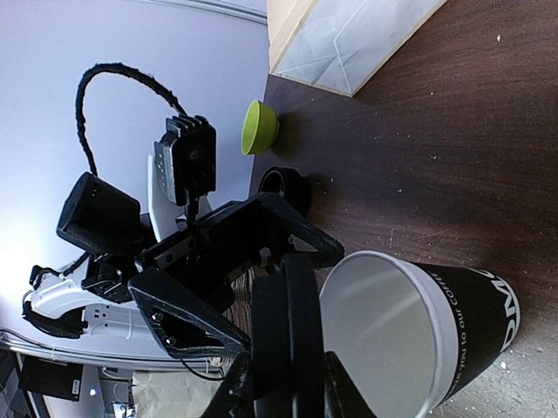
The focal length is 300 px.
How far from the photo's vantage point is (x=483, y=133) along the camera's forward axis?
0.575 feet

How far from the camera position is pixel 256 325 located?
8.6 centimetres

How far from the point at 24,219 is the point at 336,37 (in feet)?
2.58

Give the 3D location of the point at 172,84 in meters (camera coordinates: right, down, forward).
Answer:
(-0.277, -0.306, 0.660)

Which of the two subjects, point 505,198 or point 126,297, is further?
point 126,297

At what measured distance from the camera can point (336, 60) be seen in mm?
278

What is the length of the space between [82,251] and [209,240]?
0.61 meters

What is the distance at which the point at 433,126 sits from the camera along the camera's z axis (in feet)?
0.73

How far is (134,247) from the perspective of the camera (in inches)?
9.30

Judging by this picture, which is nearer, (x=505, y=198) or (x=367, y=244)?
(x=505, y=198)

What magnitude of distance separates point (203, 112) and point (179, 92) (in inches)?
3.24

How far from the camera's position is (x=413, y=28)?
23.2 cm

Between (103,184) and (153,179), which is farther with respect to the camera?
(103,184)

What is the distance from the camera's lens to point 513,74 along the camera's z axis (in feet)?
0.49

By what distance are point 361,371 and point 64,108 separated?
0.79 metres

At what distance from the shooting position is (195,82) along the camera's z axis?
68.1cm

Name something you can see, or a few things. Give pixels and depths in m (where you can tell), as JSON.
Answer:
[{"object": "lid", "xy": [292, 334], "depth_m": 0.080}, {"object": "cup", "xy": [418, 323]}]

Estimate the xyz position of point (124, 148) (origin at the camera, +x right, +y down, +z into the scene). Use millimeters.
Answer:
(-383, -140, 635)
